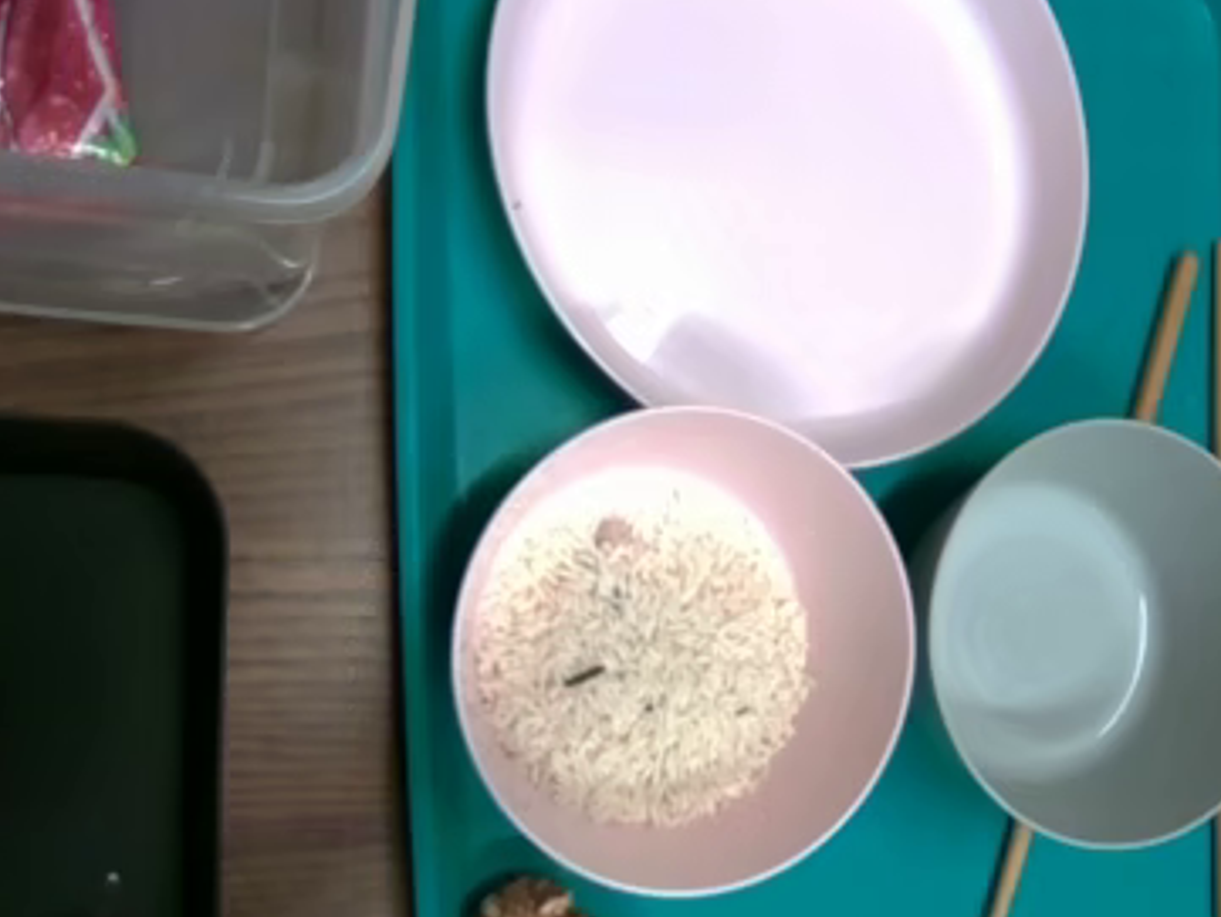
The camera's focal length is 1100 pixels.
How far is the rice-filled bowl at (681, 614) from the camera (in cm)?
27.3
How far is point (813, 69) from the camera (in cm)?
32.4
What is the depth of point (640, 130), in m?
0.306
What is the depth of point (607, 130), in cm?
30.2
